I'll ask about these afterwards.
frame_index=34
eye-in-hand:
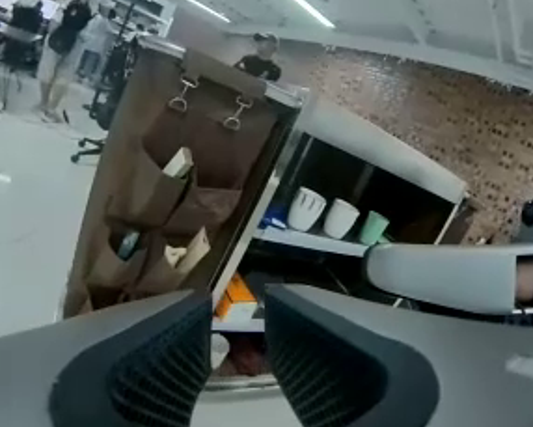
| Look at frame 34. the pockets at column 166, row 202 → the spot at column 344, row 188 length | 82.8 centimeters |
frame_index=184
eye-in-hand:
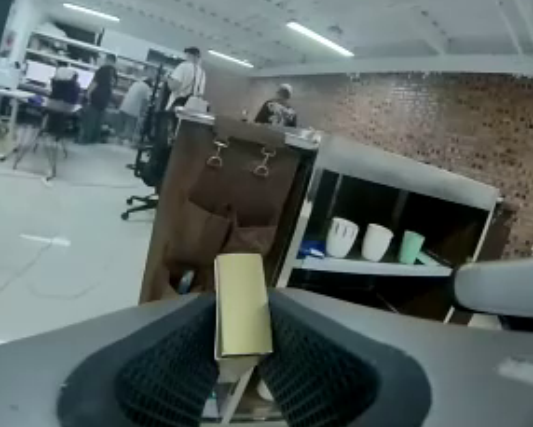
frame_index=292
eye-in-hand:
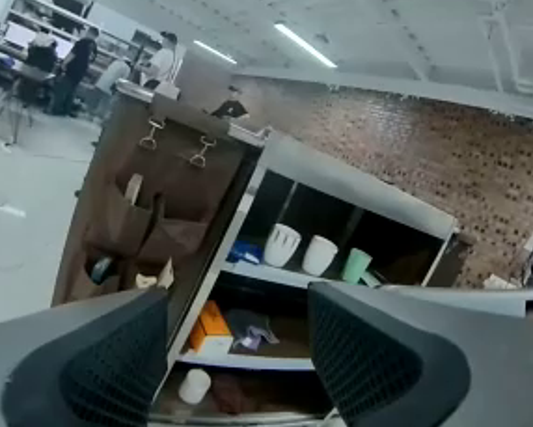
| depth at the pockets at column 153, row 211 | 51.3 centimeters |
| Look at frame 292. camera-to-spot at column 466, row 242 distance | 98.4 centimeters |
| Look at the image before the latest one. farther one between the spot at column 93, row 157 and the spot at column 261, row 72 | the spot at column 261, row 72 |
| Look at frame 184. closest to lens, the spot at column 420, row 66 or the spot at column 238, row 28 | the spot at column 420, row 66 |
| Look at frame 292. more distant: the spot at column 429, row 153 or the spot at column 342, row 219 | the spot at column 429, row 153 |
